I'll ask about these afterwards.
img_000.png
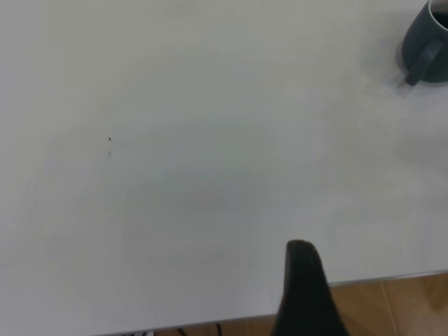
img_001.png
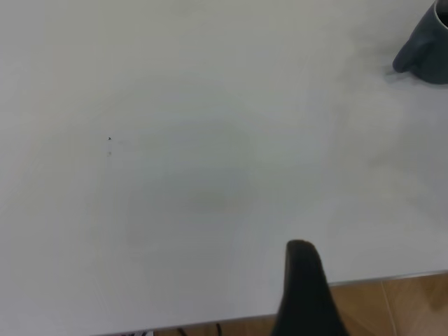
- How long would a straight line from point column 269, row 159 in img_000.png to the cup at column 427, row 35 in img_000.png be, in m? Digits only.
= 0.241
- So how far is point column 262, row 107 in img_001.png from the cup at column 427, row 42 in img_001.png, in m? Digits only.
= 0.212
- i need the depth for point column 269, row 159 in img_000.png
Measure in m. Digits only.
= 0.533
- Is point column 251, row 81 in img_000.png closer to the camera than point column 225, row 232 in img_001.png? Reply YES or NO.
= NO
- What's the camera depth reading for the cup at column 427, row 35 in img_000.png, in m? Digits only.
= 0.523
